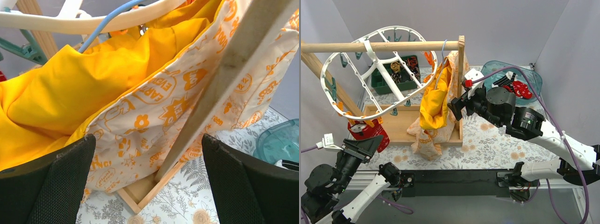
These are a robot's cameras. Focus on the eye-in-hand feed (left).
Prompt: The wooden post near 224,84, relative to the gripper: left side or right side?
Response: right

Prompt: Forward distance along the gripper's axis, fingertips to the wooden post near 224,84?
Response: 2.2 centimetres

